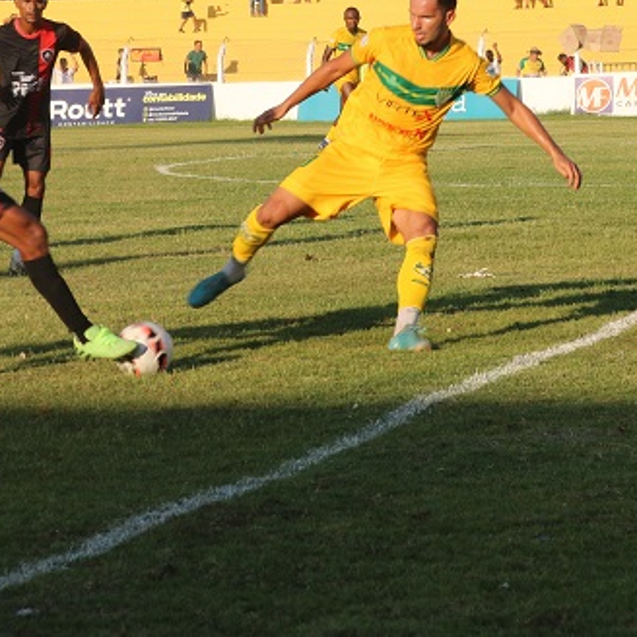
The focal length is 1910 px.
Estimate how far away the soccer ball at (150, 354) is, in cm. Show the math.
Opposite edges: (147, 321), (147, 377)
Real span ~ 25.7 cm
Span in the image = 377 - 321 = 56 px
Distance = focal length * real span / span in the image = 1910 * 25.7 / 56 = 876.6 cm
